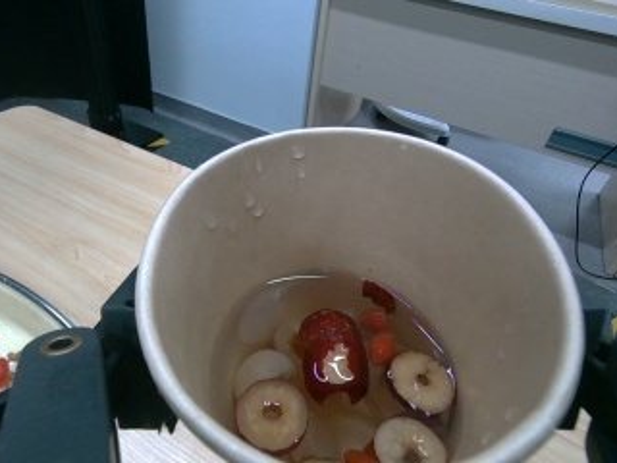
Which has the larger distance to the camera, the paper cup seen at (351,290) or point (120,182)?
Point (120,182).

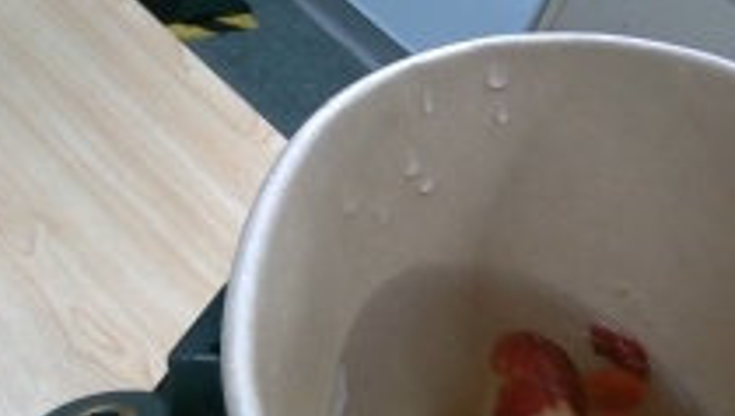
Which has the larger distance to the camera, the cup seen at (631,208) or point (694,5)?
Point (694,5).

